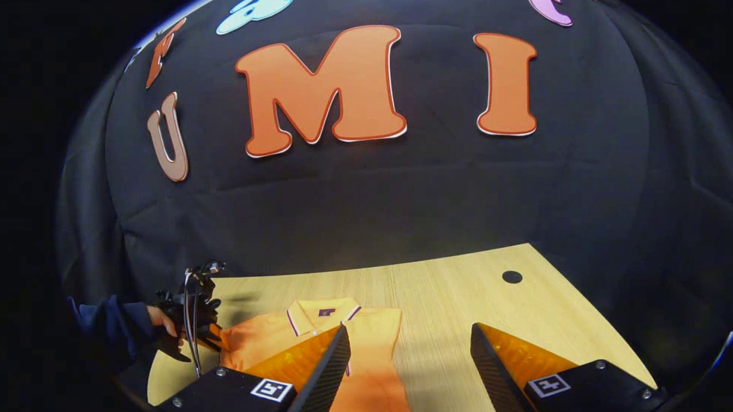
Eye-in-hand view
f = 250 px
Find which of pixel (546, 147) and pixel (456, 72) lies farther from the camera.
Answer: Pixel (546, 147).
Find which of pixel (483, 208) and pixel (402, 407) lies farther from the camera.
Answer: Pixel (483, 208).
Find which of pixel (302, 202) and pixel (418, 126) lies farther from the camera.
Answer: Pixel (302, 202).
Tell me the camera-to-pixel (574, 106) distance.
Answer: 39.8 centimetres.
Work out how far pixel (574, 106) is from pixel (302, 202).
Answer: 76.3 centimetres.
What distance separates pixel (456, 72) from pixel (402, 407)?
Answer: 69.3 centimetres.
